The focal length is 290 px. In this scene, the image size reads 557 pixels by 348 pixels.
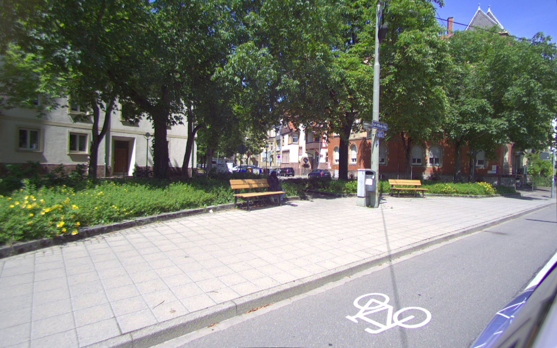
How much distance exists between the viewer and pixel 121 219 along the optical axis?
224 inches

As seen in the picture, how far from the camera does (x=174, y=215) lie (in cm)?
665

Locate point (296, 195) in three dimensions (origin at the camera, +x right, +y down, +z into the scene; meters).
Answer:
(0.85, 0.93, 10.99)

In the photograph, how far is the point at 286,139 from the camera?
208 ft

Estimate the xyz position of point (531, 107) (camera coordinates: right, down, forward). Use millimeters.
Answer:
(16368, -3887, 18375)

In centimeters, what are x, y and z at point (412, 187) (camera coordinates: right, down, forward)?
(673, 81, 1406)

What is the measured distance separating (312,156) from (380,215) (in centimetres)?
4971

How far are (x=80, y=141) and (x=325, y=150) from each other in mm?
40385

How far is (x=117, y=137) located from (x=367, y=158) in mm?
27200

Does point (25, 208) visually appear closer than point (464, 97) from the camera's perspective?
Yes

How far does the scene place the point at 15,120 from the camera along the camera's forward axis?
1961cm

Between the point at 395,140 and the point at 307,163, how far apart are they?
24286 millimetres

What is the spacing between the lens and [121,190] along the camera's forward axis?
23.0 ft

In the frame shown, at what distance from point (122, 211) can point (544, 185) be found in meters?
40.4

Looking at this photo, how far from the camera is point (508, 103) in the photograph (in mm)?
21138

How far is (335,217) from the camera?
7845 mm

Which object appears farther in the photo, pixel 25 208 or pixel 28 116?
pixel 28 116

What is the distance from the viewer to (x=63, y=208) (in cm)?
496

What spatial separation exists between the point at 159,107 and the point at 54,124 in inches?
591

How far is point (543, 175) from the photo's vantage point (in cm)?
3163

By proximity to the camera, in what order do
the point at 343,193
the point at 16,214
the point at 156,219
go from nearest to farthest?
the point at 16,214 → the point at 156,219 → the point at 343,193

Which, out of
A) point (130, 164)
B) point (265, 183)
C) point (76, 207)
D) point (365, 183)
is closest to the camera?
point (76, 207)

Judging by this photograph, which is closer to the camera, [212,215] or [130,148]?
[212,215]
